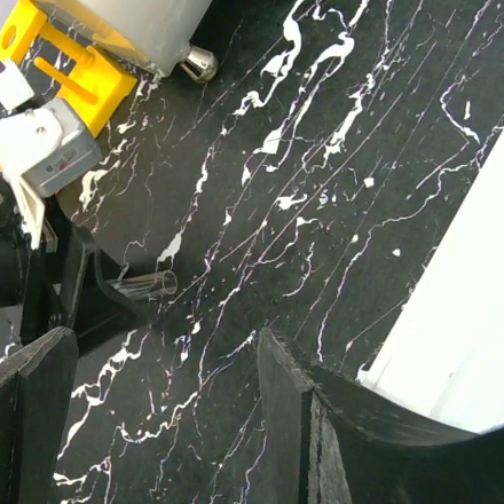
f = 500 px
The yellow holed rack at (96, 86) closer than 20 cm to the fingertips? no
